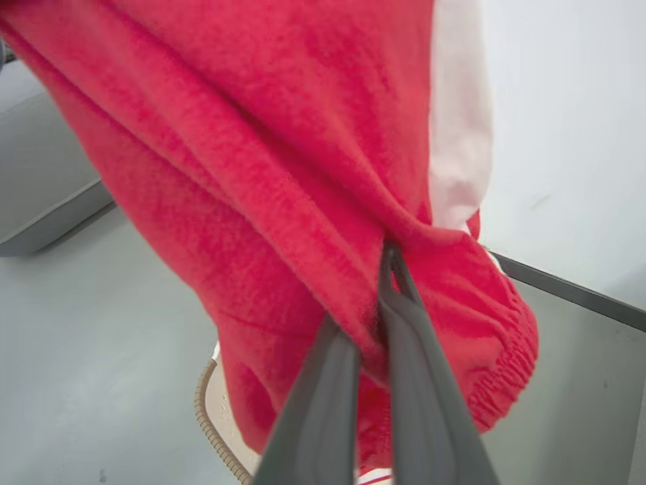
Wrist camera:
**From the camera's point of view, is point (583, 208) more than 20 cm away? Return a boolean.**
True

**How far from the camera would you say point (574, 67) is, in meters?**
That's 0.340 m.

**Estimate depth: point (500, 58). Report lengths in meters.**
About 0.377 m from the camera.

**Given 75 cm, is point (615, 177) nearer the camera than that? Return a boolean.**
True

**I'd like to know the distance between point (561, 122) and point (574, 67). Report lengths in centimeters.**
My estimate is 6.3 cm.

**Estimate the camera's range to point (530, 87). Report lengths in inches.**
Depth: 14.8 in.

